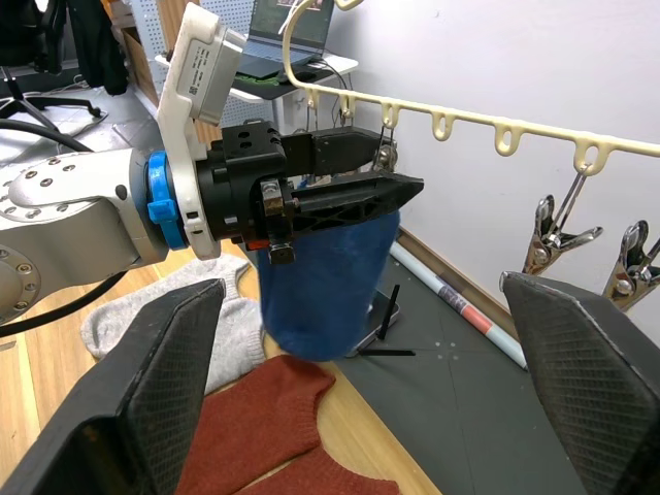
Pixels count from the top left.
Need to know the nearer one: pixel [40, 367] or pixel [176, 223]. Pixel [176, 223] is nearer.
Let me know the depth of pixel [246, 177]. Depth: 18.2 centimeters.
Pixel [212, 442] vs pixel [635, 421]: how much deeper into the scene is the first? The gap is 26.6 centimeters.
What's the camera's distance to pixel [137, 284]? That's 47.4 centimeters.
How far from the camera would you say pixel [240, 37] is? Close to 16.9 centimeters.
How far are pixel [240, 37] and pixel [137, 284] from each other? Straight line: 38.5 centimeters.
